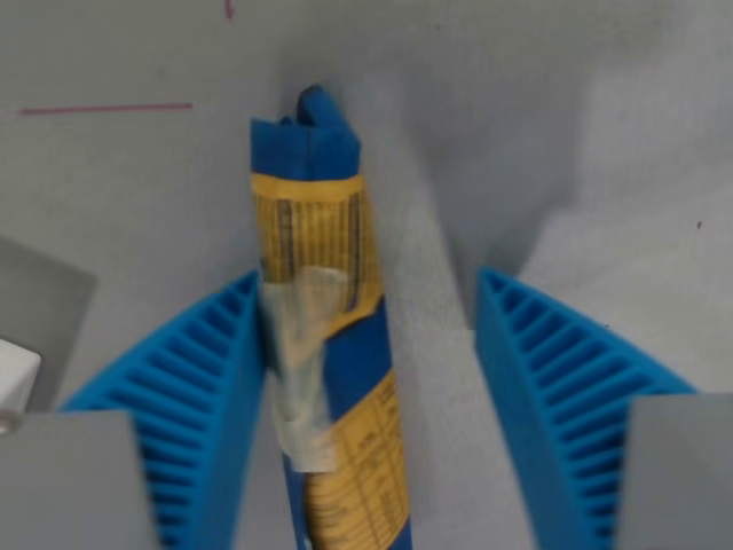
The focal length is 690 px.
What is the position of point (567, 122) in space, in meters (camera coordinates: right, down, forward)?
(0.052, -0.043, 0.185)

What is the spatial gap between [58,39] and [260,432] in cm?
12.7

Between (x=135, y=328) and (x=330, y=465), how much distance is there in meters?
0.073

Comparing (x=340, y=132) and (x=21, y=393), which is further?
(x=21, y=393)

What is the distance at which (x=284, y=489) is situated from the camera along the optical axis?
23.3cm

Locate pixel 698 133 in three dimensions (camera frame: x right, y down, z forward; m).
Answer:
(0.087, -0.040, 0.186)

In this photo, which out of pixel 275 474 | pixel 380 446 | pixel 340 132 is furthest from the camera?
pixel 275 474

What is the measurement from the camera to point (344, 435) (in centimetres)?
18.9

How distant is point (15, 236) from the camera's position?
0.651ft

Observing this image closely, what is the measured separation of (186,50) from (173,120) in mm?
18

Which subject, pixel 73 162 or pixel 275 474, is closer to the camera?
pixel 73 162

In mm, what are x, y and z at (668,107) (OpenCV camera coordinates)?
(78, -46, 183)

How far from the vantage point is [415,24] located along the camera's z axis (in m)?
0.175

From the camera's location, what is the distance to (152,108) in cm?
18.4

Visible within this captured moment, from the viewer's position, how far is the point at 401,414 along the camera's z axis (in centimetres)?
22.1

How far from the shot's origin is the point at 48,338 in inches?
8.31

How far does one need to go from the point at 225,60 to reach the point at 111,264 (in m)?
0.068

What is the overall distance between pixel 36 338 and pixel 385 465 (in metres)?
0.112

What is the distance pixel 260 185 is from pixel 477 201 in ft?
0.205

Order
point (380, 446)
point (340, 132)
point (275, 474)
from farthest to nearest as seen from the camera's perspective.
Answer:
point (275, 474)
point (380, 446)
point (340, 132)

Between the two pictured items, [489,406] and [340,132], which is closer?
[340,132]

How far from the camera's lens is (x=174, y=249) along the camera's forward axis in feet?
0.654

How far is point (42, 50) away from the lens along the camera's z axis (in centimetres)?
17.8
